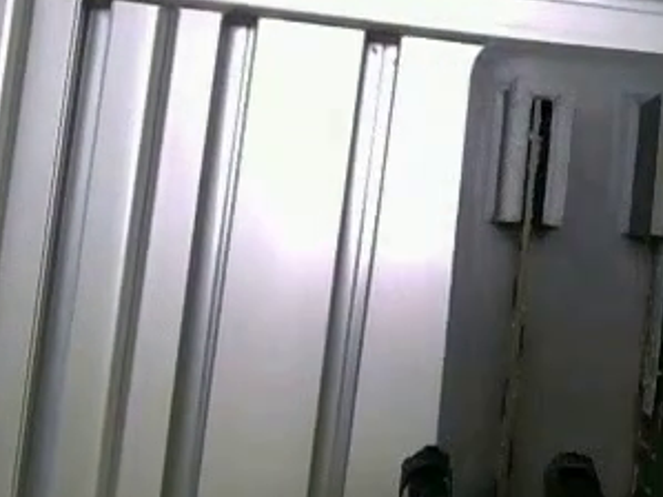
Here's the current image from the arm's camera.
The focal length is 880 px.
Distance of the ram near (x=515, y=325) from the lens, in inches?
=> 8.8 in
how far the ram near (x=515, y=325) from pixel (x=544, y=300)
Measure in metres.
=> 0.010 m
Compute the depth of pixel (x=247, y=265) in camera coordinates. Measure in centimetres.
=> 24.0 cm
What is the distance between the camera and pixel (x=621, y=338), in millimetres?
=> 222 mm
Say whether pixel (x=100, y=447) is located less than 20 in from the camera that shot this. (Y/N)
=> Y
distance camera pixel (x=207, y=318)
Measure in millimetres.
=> 243 mm
